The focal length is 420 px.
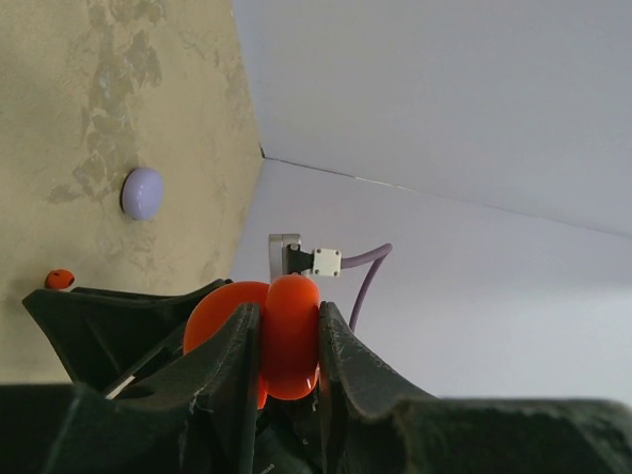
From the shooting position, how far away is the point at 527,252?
36.25 inches

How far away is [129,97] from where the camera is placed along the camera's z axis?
344mm

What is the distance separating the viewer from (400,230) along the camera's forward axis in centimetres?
92.4

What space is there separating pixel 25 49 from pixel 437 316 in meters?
0.81

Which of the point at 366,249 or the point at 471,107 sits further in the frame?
the point at 366,249

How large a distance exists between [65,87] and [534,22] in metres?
0.50

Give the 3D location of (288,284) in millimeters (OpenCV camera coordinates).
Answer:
(-9, 16, 144)

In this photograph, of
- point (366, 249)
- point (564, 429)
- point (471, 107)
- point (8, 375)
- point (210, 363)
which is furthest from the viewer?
point (366, 249)

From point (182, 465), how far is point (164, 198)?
1.434ft

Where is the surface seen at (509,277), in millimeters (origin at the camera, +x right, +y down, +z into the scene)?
(422, 87, 903)

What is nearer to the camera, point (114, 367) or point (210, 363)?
point (210, 363)

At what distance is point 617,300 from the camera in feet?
2.95

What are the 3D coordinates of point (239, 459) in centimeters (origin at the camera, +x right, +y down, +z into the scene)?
(-1.8, 5.3, 9.7)

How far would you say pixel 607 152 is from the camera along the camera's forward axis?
683mm

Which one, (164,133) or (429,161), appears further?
(429,161)

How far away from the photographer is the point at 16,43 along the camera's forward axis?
0.733 feet

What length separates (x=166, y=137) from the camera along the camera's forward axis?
428mm

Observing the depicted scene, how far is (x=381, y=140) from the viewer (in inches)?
31.30

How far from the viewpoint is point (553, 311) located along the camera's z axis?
2.911 ft

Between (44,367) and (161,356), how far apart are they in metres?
0.14

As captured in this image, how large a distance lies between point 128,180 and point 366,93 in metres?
0.44

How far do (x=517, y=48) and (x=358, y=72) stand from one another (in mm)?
219

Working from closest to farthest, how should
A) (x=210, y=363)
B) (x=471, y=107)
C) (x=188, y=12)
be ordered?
(x=210, y=363) < (x=188, y=12) < (x=471, y=107)
